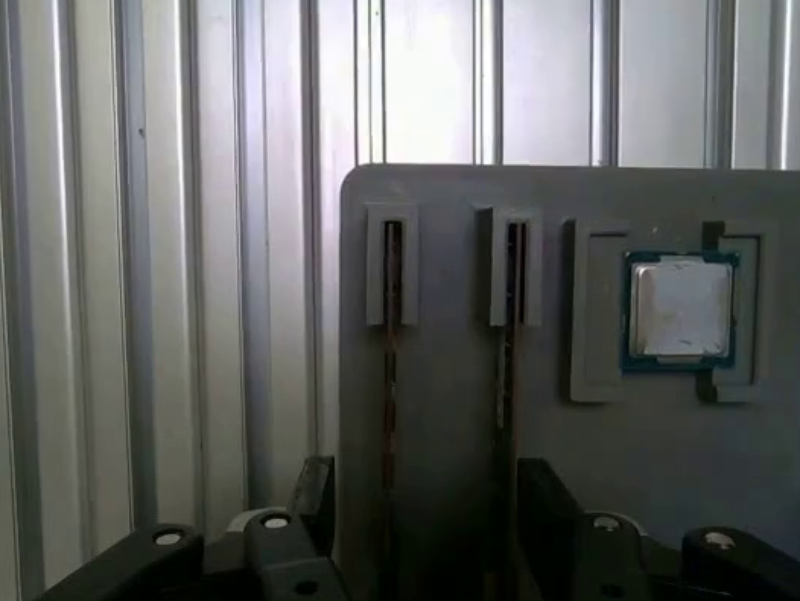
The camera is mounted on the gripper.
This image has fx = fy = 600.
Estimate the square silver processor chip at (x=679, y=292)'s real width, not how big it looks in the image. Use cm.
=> ~3.2 cm
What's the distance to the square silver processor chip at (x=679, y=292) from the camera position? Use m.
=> ~0.185 m
